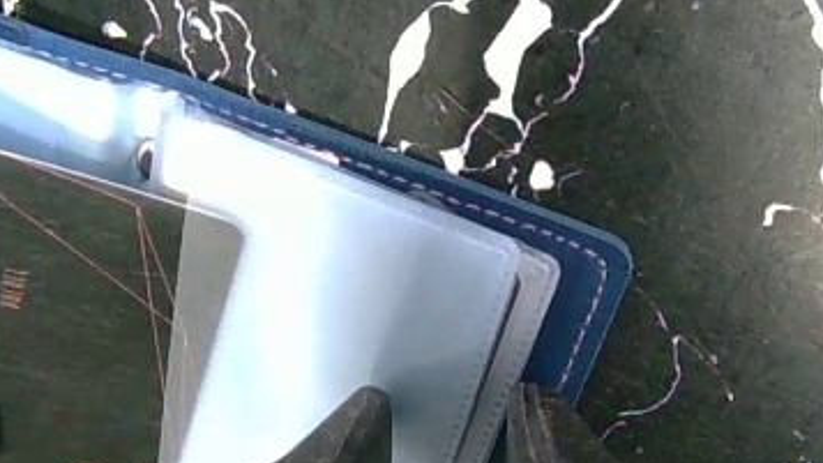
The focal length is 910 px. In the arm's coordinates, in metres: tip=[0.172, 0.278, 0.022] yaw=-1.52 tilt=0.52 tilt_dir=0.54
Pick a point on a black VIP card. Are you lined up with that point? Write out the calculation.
Black VIP card: at (21, 277)
Where the gripper would land: (448, 400)
Offset right in the picture ≈ -0.070 m
Offset up in the picture ≈ 0.019 m
Picture right, in the arm's axes = (cos(yaw), sin(yaw)) = (cos(-1.52), sin(-1.52)) = (0.051, -0.999)
Picture up, in the arm's axes = (-sin(yaw), cos(yaw)) = (0.999, 0.051)
Move = offset right * picture right + offset up * picture up = -0.070 * (0.051, -0.999) + 0.019 * (0.999, 0.051) = (0.015, 0.071) m
New position = tip + move = (0.172, 0.278) + (0.015, 0.071) = (0.187, 0.349) m
Distance to move = sqrt(0.015^2 + 0.071^2) = 0.073 m
Lined up (within 0.02 m)? 0.073 >= 0.02, so no
